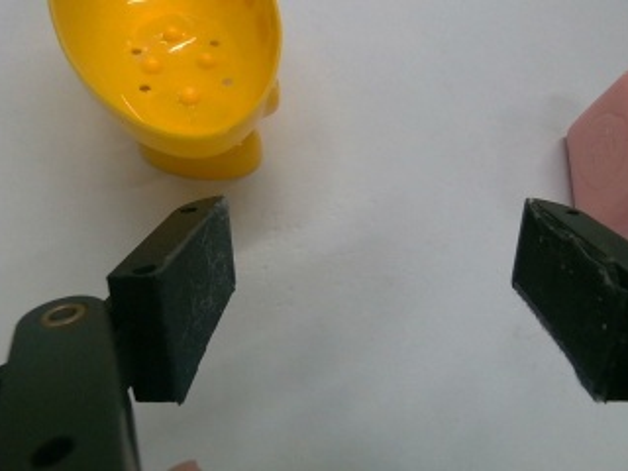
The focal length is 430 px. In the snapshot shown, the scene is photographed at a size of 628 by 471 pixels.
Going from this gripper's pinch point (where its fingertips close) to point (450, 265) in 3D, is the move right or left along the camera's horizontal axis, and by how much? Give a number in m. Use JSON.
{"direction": "right", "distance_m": 0.045}

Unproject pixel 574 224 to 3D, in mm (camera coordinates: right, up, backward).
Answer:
(56, 2, -87)

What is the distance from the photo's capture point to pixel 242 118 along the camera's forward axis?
0.13 meters

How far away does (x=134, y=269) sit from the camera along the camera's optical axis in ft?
0.25

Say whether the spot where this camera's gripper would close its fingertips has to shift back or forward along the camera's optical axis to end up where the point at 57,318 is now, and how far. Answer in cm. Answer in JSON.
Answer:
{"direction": "back", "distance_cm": 3.0}

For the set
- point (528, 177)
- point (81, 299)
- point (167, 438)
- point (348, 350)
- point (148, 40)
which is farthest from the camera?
point (528, 177)

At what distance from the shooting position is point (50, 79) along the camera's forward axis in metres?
0.19

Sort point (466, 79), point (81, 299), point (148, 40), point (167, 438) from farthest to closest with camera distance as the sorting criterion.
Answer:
point (466, 79) > point (148, 40) > point (167, 438) > point (81, 299)

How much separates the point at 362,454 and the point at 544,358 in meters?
0.09

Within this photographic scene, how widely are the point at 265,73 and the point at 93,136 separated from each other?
82mm

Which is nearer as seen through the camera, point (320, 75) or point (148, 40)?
point (148, 40)

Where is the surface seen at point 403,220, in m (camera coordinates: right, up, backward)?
(0.040, 0.007, -0.187)

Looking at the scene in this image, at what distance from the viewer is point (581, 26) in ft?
0.95

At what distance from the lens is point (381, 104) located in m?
0.22

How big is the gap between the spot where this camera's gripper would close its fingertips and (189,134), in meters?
0.06

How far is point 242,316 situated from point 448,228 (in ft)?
0.32

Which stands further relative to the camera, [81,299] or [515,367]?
[515,367]

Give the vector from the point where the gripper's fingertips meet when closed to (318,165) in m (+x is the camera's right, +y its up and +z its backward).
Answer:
(-0.011, 0.027, -0.087)

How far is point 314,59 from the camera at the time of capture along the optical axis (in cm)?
22.8

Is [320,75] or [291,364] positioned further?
[320,75]

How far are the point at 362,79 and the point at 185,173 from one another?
10.8 centimetres

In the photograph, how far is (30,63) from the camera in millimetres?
196

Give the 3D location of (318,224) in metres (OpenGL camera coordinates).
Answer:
(0.002, 0.004, -0.179)

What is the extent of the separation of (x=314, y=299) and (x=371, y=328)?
24 mm

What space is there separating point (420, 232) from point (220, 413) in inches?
4.22

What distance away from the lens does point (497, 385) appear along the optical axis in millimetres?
157

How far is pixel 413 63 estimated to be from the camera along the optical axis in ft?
0.79
